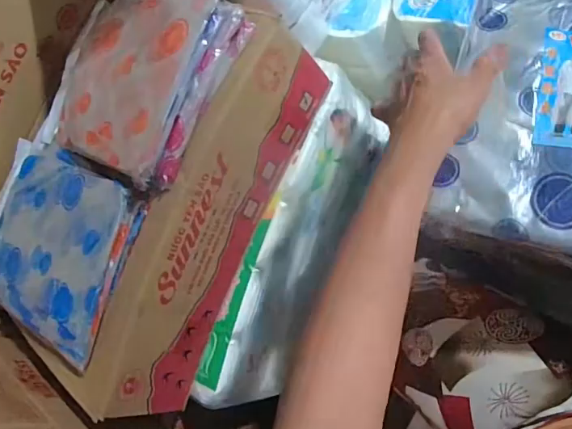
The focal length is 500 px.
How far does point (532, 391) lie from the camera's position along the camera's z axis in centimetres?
40.1

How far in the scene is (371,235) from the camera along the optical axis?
0.994 feet

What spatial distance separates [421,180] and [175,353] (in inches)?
15.40

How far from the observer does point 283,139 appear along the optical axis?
0.61m

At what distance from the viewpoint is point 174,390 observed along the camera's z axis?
59.8 cm

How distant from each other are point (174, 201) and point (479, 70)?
12.73 inches

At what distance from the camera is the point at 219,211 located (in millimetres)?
561

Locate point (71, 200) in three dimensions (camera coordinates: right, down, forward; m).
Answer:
(-0.273, -0.022, 0.578)

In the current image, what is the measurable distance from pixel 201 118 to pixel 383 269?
0.30 metres

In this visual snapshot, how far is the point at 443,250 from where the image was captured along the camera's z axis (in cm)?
59.9

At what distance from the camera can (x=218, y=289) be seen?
0.62 metres

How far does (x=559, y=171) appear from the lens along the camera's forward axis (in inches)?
13.39

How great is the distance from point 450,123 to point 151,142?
12.21 inches

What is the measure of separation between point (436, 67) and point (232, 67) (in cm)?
24.4

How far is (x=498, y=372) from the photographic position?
0.43 metres

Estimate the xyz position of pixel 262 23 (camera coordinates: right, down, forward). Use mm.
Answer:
(-38, -204, 517)

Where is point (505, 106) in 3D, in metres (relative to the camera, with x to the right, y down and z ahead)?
(0.175, -0.092, 0.371)
